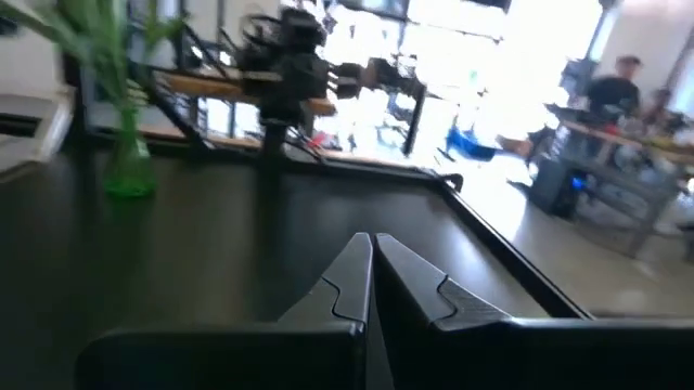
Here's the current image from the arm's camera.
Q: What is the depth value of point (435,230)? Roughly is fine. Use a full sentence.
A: The z-distance from the camera to point (435,230) is 54 cm.
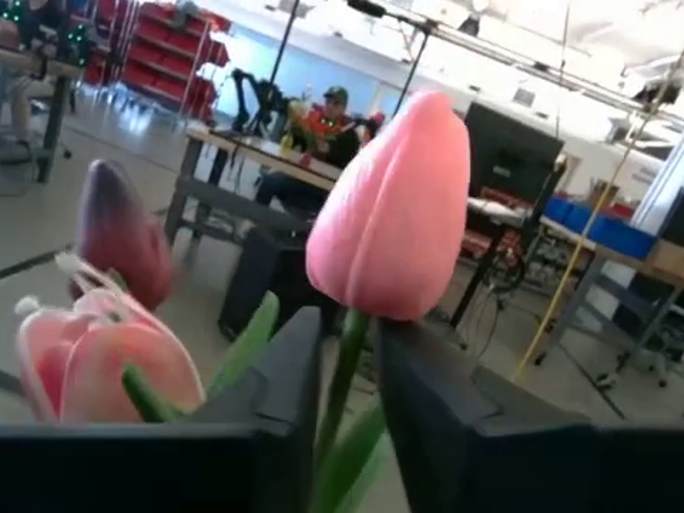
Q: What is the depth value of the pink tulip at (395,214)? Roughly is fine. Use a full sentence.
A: The z-distance from the camera to the pink tulip at (395,214) is 9 cm.
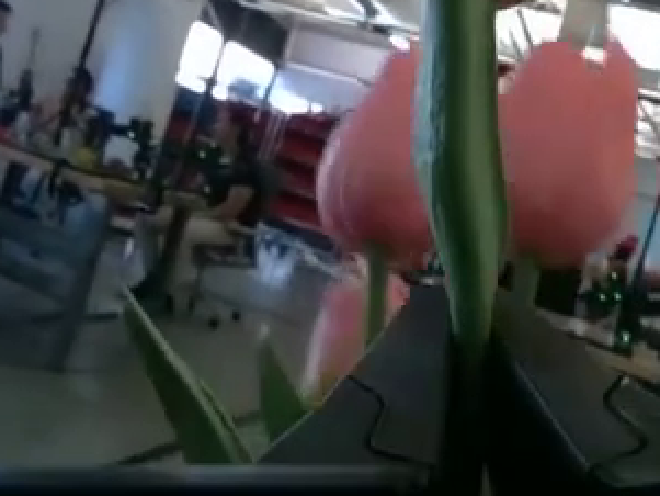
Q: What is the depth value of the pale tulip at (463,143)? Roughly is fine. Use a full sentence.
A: The z-distance from the camera to the pale tulip at (463,143) is 8 cm.
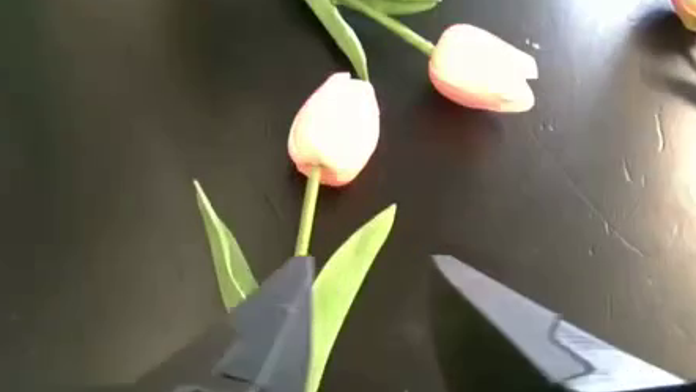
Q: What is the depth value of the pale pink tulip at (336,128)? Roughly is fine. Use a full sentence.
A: The z-distance from the camera to the pale pink tulip at (336,128) is 19 cm.
